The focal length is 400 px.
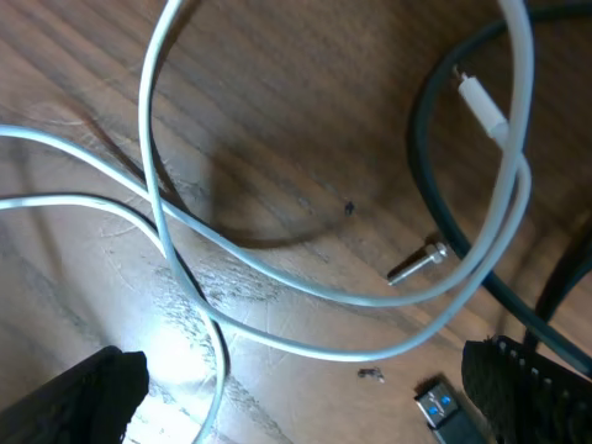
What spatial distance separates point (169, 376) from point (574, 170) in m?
0.159

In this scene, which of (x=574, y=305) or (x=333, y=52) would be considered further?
(x=574, y=305)

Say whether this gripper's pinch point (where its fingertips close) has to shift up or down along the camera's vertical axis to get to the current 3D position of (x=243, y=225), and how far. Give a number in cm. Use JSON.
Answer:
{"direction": "up", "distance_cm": 3.3}

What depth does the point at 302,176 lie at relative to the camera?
0.425 feet

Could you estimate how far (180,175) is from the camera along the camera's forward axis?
128mm

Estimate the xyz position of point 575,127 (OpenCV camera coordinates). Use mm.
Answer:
(91, -31, 128)

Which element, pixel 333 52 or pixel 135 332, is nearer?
pixel 333 52

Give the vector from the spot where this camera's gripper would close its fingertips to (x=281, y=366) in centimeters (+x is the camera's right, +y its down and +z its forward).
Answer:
(-0.6, 1.9, 5.2)

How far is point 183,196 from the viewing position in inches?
5.12

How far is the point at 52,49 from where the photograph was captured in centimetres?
11.8

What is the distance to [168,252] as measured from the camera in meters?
0.131

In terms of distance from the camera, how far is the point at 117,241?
13.3 centimetres

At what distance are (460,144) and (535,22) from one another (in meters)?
0.042

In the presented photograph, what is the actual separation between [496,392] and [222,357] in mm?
93

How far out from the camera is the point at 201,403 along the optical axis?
5.89 inches

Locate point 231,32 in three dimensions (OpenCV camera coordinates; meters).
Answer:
(-0.019, -0.056, 0.118)

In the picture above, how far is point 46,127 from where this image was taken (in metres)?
0.123

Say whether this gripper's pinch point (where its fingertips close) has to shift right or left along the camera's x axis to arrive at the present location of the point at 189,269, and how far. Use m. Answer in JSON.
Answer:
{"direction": "left", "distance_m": 0.036}

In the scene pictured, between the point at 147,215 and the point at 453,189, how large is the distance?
0.101 m

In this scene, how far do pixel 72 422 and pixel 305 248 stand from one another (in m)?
0.082

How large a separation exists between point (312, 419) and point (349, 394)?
0.70 inches

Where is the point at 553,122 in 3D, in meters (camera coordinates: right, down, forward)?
(0.083, -0.032, 0.128)

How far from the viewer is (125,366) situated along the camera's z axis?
0.298ft

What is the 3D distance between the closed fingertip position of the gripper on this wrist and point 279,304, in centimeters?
4.6
